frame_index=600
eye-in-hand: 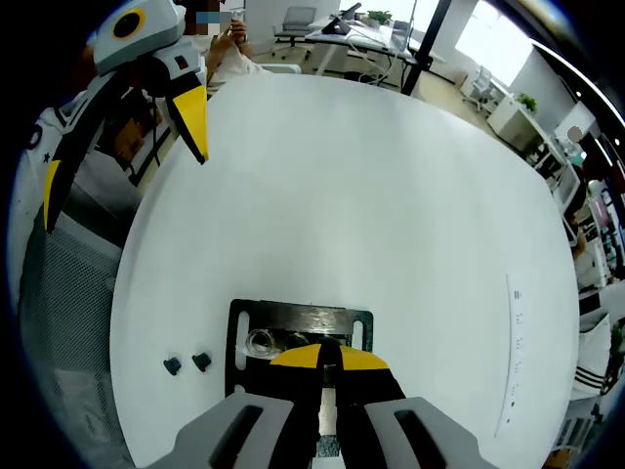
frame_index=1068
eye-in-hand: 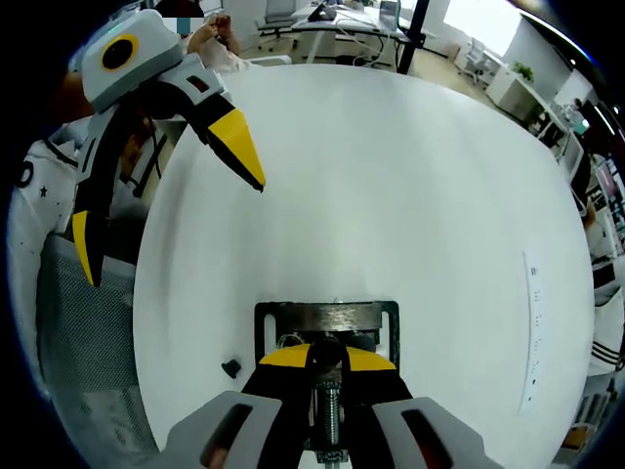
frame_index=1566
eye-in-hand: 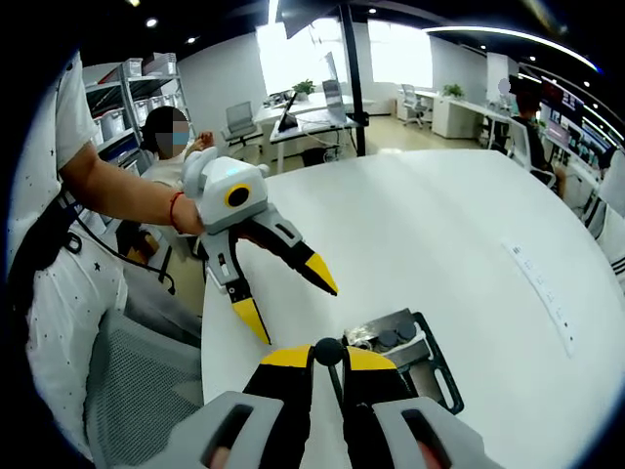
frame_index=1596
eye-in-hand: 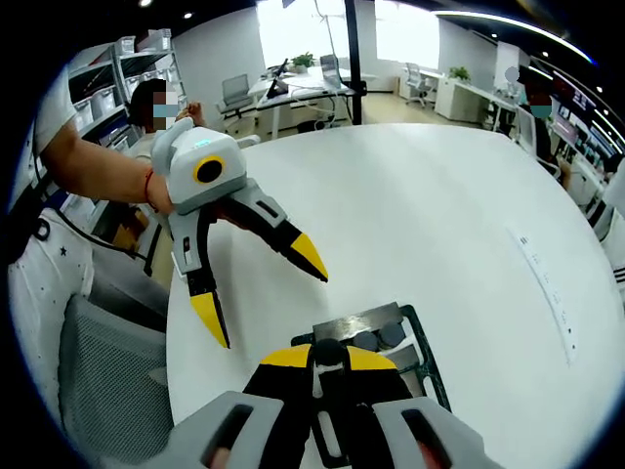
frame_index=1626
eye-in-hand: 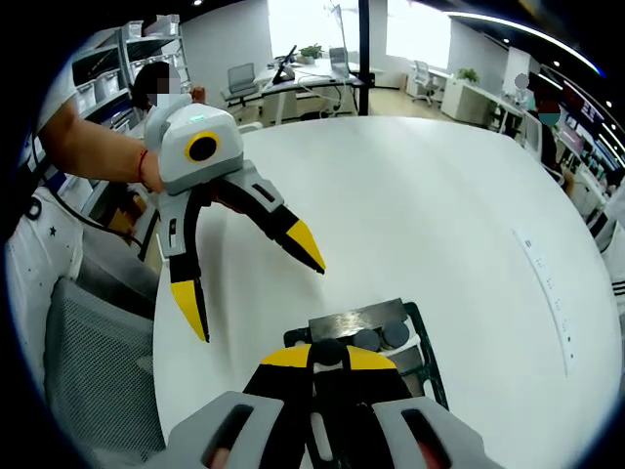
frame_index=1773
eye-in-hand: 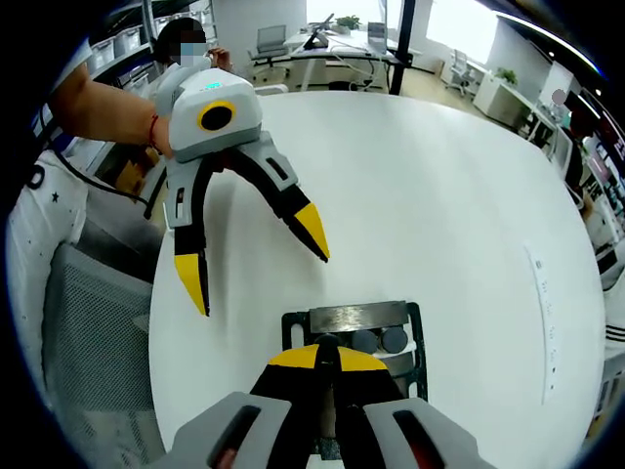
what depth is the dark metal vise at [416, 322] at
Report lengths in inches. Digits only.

7.4

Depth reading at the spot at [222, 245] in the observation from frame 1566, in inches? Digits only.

7.8

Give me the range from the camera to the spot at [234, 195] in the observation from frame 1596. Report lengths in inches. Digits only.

7.5

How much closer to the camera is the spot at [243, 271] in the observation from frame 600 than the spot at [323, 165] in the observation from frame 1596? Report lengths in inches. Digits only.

7.9

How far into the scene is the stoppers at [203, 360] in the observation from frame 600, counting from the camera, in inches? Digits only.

6.0

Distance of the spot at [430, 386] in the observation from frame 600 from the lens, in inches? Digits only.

6.9

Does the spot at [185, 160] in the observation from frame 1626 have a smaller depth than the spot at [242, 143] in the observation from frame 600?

Yes

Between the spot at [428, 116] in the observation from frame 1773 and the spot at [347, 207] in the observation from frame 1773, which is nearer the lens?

spot at [347, 207] in the observation from frame 1773

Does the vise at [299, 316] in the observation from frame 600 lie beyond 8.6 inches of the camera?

No

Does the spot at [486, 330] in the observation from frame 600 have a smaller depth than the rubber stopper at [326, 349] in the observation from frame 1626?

No

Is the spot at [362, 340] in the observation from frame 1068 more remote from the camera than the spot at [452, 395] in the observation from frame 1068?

No

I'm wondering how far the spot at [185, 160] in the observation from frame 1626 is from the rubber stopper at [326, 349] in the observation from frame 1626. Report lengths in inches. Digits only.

6.7

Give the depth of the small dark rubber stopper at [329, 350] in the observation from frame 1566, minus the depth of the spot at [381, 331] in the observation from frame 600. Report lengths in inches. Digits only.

-3.0

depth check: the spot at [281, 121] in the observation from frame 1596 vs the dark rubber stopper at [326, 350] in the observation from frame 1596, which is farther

spot at [281, 121] in the observation from frame 1596

